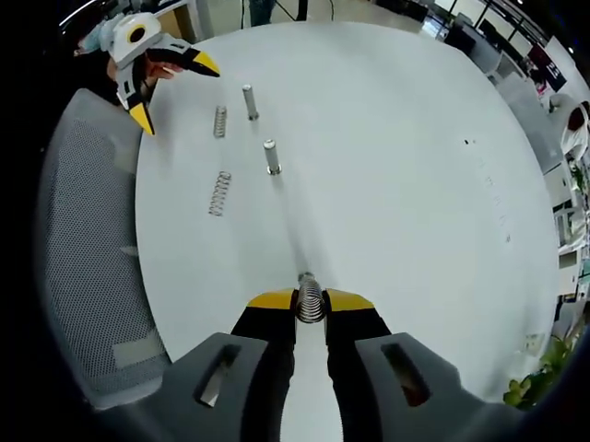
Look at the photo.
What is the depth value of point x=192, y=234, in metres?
0.202 metres.
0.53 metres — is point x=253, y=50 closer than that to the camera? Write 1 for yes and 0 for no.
1
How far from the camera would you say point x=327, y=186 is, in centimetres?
22.8 centimetres.
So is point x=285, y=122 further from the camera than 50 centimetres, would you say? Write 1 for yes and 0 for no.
0
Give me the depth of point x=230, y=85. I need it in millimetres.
279 millimetres.
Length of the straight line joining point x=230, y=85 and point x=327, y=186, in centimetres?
25.8 centimetres.
